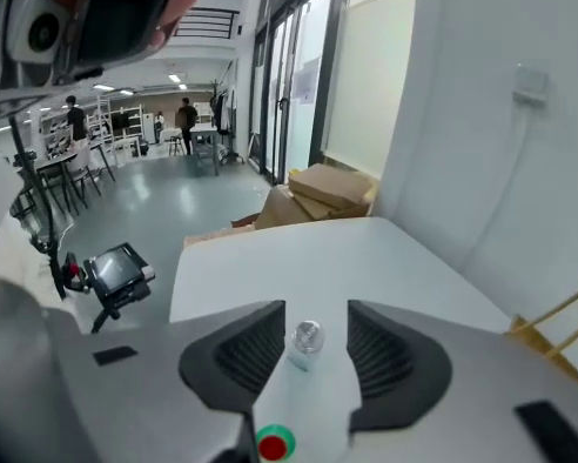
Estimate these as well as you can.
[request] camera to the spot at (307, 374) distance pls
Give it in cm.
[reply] 20.0 centimeters
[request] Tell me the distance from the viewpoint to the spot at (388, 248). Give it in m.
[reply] 0.416 meters
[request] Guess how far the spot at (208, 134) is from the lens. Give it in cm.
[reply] 247.8 centimeters
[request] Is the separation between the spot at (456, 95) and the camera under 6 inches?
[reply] No
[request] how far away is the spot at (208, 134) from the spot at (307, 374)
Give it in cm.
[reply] 311.7 centimeters
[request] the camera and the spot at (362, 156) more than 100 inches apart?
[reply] No
